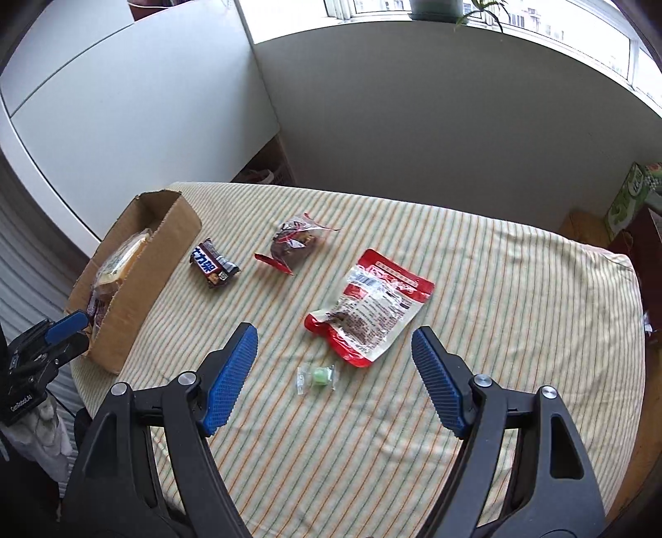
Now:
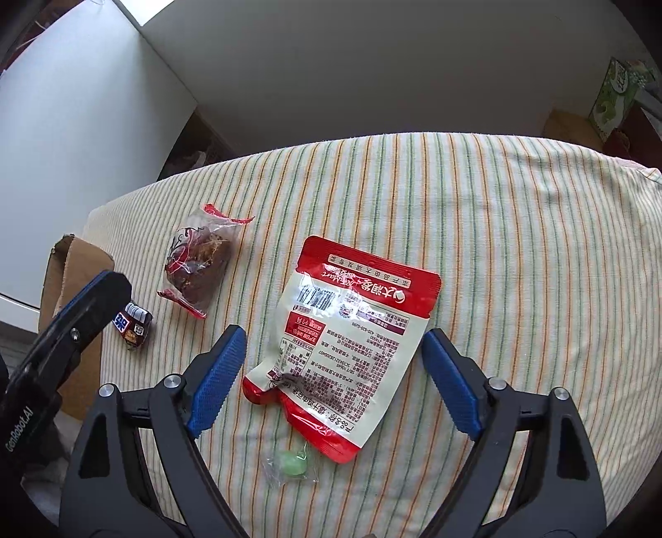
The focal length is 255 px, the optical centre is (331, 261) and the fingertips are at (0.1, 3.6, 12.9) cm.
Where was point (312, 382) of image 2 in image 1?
[353, 320]
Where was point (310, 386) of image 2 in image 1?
[351, 323]
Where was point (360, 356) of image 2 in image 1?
[382, 313]
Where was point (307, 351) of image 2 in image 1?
[355, 303]
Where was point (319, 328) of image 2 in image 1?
[364, 293]
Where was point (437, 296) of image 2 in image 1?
[430, 295]
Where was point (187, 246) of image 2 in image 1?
[296, 231]
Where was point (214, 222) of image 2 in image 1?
[310, 224]
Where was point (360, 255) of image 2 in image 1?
[394, 266]
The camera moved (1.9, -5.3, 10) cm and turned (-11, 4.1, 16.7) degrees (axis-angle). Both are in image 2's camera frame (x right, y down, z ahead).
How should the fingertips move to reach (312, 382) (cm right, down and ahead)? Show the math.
Match in image 1: (353, 320)
Lens distortion: too large to triangulate
Depth by eye ≈ 10.9 cm
Right of the camera ≈ -0.9 cm
Down from the camera ≈ 5.6 cm
Offset = (right, down, depth) - fingertips = (-0.9, 5.6, 10.9) - (0.1, 3.6, 12.9) = (-1.0, 2.0, -2.0) cm
Between the fingers? maybe
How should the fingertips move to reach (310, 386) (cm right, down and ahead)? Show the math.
Match in image 1: (351, 323)
Lens distortion: too large to triangulate
Depth by eye ≈ 10.9 cm
Right of the camera ≈ -1.0 cm
Down from the camera ≈ 5.9 cm
Offset = (right, down, depth) - fingertips = (-1.0, 5.9, 10.9) - (0.1, 3.6, 12.9) = (-1.1, 2.3, -2.0) cm
Between the fingers? maybe
